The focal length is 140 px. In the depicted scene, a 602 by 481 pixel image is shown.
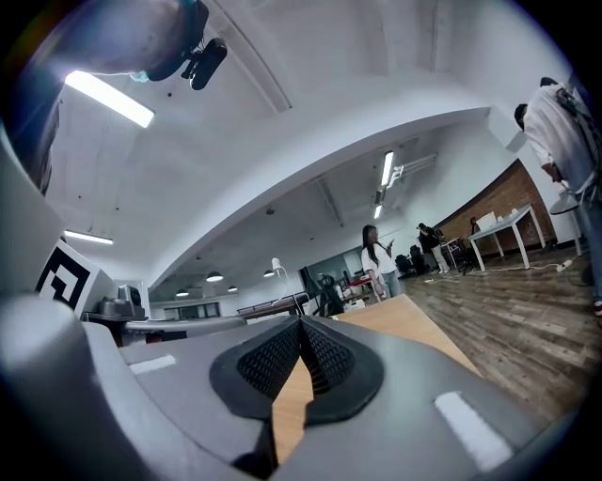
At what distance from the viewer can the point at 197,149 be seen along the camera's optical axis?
5.749 feet

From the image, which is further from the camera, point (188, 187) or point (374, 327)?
point (188, 187)

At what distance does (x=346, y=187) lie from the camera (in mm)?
3963

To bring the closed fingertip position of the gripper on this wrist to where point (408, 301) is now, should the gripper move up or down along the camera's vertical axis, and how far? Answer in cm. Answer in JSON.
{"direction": "down", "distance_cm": 33.3}

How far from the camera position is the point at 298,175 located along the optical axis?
1.37 metres

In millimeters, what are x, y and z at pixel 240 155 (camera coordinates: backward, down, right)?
(-1789, -1277, -887)

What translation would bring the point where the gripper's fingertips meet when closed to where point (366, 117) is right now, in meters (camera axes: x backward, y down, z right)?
(-1.049, -1.401, 0.709)

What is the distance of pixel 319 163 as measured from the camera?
129.7cm

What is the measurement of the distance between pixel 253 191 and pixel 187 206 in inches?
63.59

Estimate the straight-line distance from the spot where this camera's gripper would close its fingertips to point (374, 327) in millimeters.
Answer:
772

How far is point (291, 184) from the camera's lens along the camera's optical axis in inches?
57.77

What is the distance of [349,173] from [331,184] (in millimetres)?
564

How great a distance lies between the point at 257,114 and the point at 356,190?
3.54 metres

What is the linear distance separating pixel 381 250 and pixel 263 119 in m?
2.53

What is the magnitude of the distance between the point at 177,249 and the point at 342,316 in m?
2.80

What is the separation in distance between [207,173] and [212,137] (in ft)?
1.92

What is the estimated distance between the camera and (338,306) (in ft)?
4.85

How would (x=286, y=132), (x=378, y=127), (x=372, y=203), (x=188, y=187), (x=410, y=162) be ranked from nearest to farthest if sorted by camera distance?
(x=378, y=127) → (x=286, y=132) → (x=188, y=187) → (x=410, y=162) → (x=372, y=203)

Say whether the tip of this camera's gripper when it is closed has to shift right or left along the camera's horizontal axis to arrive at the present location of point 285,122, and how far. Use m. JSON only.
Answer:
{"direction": "left", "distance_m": 0.208}

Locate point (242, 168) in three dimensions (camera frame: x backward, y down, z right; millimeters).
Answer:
(-1722, -1011, -801)

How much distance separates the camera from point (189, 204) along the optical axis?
209.9 cm

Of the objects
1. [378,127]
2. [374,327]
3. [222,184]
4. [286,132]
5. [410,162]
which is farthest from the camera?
[410,162]

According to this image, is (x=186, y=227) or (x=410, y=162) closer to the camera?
(x=186, y=227)

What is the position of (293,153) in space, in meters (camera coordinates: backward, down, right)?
(-1.413, -0.985, -0.080)

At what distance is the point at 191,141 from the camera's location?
161.4cm

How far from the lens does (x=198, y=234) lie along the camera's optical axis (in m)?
1.84

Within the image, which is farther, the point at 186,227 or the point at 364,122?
the point at 186,227
